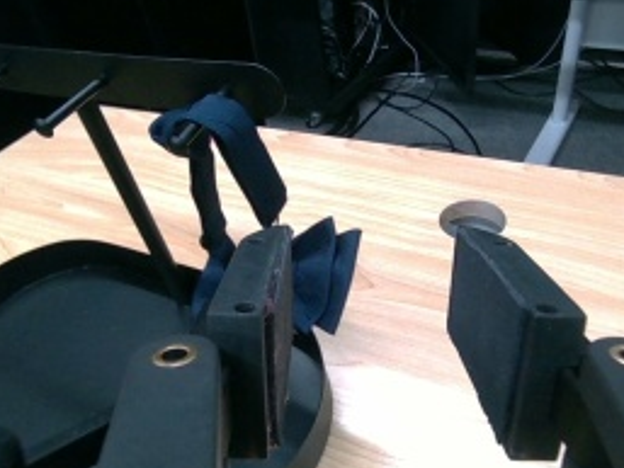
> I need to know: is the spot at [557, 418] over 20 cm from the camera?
No
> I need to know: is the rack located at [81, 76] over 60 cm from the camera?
No
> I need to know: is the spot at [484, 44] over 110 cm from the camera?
Yes
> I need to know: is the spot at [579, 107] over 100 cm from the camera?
Yes
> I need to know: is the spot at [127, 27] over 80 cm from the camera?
Yes
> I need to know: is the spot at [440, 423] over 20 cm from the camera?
Yes
